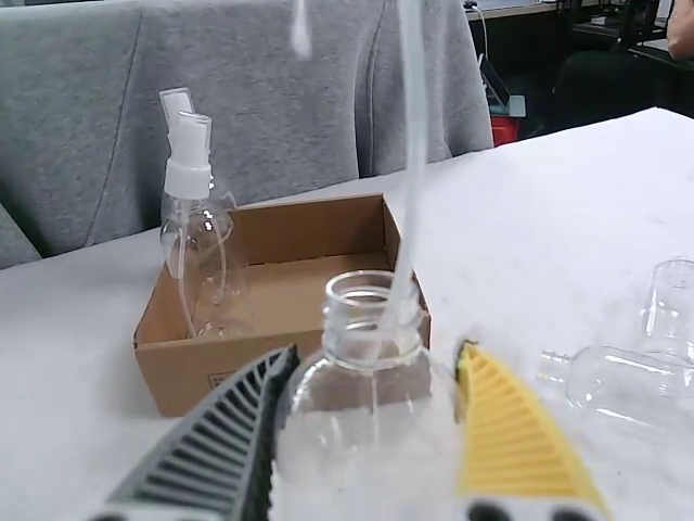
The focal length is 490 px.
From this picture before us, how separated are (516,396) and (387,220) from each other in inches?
12.78

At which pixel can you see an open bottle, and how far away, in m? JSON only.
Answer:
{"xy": [363, 424], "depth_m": 0.111}

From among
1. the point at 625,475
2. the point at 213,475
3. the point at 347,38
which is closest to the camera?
the point at 213,475

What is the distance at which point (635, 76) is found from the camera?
4.815ft

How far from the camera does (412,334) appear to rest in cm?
11.2

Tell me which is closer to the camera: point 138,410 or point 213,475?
point 213,475

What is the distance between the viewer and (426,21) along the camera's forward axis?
51.2 centimetres

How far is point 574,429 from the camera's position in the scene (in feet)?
0.881

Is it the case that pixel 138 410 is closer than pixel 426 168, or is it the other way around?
pixel 138 410

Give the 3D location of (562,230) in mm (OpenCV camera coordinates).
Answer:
(190, -29, 439)

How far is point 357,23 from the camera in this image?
454mm

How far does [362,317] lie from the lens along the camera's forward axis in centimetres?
11.1

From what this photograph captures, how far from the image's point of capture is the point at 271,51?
44.1 cm

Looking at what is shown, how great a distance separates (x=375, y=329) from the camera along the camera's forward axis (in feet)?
0.364

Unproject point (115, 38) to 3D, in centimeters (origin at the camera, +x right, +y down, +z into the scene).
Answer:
(-18.2, -17.4, 38.3)

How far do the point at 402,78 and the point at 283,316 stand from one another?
30.4 centimetres

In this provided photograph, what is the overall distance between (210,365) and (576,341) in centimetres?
23.2

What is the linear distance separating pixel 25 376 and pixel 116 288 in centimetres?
10.5
